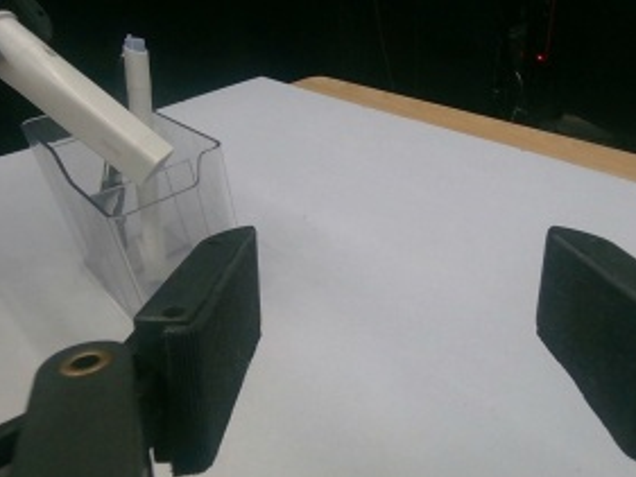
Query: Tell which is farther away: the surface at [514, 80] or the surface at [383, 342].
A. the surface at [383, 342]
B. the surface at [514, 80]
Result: B.
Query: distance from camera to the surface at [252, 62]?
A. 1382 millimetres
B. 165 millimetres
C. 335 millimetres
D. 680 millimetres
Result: A.
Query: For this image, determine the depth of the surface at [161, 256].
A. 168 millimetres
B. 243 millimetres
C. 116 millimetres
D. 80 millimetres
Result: B.
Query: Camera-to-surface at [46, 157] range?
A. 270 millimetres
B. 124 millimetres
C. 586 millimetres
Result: A.
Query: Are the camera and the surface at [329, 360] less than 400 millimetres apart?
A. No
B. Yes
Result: B.
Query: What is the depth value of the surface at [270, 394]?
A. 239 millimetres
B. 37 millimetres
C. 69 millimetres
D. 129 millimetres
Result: A.
